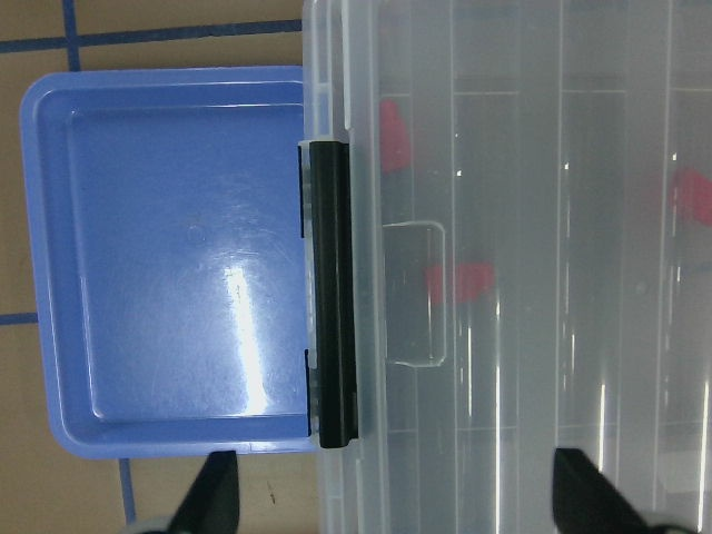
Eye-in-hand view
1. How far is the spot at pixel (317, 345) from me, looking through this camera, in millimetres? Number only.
299
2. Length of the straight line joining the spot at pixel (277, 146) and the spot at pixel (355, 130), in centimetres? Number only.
17.8
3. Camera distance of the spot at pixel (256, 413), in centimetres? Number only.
47.8
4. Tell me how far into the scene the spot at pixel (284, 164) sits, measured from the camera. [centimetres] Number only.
45.6
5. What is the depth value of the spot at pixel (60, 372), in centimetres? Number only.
45.1
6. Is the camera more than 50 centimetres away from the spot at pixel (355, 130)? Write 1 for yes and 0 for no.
0
